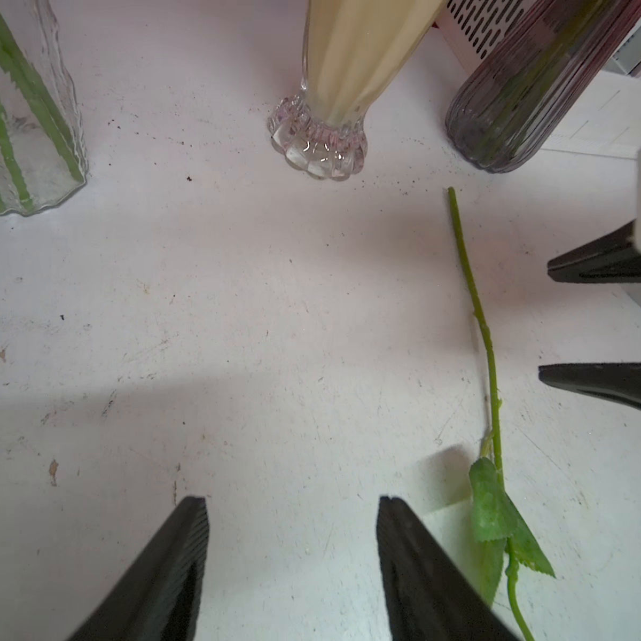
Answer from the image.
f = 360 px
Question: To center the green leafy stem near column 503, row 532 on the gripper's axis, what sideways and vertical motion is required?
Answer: Move the gripper 11.2 cm right and 9.2 cm down.

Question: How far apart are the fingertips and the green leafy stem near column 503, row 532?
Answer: The green leafy stem near column 503, row 532 is 15.5 cm away.

